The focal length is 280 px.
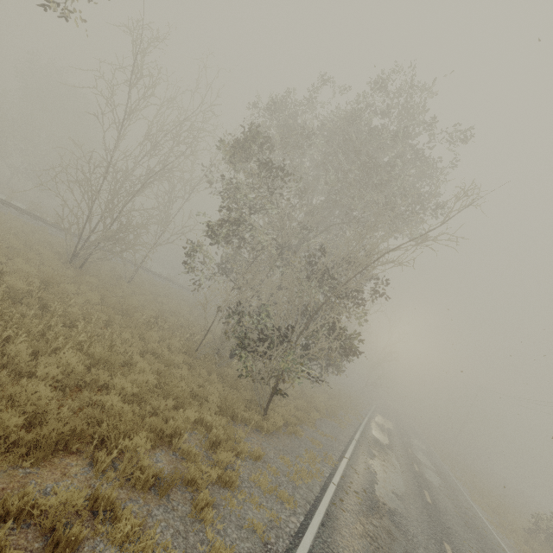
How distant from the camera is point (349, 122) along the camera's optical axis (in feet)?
41.5

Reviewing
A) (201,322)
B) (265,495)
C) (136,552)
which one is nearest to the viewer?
(136,552)

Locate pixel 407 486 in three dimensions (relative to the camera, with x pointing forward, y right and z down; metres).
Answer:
(12.38, 5.86, 9.38)

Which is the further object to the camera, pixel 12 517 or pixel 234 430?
pixel 234 430

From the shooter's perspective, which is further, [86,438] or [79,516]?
[86,438]

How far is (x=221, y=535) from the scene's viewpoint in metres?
4.74

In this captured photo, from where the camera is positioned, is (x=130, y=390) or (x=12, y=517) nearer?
(x=12, y=517)

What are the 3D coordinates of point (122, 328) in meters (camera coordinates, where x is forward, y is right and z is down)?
(10.47, -5.84, 1.98)

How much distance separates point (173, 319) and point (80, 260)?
24.7 ft

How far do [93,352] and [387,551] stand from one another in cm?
900

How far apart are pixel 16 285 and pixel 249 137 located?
9.43 meters

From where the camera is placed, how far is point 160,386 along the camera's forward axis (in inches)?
327

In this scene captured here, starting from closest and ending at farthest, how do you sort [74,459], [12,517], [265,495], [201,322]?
[12,517]
[74,459]
[265,495]
[201,322]

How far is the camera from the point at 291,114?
16.6 meters

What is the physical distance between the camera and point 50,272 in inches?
484

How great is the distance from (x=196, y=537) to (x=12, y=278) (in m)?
9.08

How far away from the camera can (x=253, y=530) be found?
5.25 m

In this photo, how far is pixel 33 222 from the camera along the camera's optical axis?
70.4 feet

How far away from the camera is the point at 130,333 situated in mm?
10672

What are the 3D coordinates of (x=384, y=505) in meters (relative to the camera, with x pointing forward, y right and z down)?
(9.02, 3.51, 7.49)

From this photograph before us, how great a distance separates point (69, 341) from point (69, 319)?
250cm

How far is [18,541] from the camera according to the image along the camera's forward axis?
3131 mm
